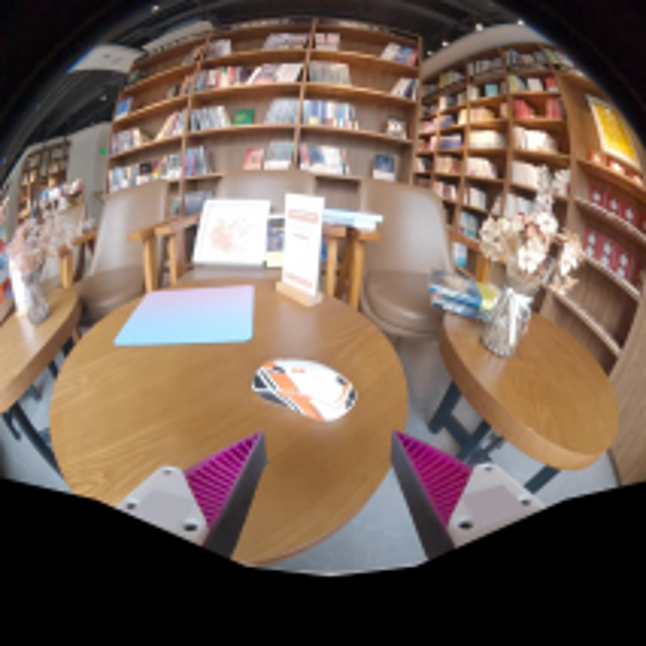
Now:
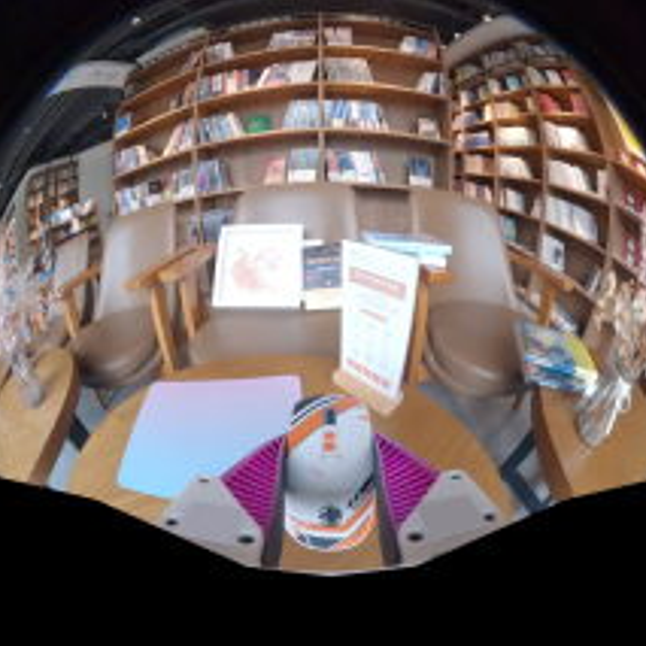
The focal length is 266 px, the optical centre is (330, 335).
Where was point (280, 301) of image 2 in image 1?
[247, 260]
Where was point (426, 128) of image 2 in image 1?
[393, 129]
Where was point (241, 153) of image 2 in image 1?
[225, 142]
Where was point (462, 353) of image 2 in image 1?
[390, 299]
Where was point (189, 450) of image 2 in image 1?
[171, 321]
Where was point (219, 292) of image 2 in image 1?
[199, 251]
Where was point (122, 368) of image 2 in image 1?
[114, 305]
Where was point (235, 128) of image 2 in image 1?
[222, 120]
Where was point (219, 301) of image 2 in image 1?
[199, 258]
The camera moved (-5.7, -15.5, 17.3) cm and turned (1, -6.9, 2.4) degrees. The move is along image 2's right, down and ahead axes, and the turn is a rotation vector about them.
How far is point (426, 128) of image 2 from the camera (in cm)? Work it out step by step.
Match in image 1: (393, 129)
Lens distortion: too large to triangulate
Depth by eye ≈ 128.0 cm
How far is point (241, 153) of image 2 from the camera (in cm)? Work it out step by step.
Match in image 1: (225, 142)
Lens distortion: too large to triangulate
Depth by eye ≈ 154.1 cm
